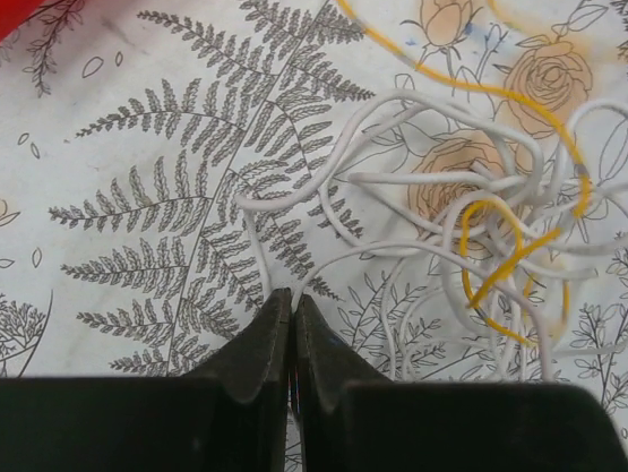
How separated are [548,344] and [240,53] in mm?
142

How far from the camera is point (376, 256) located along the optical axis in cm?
15.0

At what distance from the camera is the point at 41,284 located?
5.95 inches

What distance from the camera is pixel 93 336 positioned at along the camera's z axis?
15.4 cm

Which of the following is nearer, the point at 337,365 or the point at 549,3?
the point at 337,365

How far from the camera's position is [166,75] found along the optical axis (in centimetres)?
14.2

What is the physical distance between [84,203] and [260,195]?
60 millimetres

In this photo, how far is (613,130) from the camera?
0.473 ft

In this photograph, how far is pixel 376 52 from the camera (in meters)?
0.14

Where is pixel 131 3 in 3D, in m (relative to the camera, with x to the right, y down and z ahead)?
(-0.057, -0.073, 0.139)

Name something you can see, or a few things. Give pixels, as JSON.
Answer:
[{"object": "yellow strand", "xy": [505, 271]}]

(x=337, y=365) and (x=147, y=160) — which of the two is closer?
(x=337, y=365)

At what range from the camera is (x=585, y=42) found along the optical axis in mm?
141

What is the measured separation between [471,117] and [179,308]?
0.380 feet

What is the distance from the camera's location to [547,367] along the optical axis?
0.15 metres

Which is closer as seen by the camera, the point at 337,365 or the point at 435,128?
the point at 337,365

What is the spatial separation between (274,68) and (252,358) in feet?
0.31

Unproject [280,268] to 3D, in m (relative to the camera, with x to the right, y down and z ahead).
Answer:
(-0.012, 0.011, 0.150)
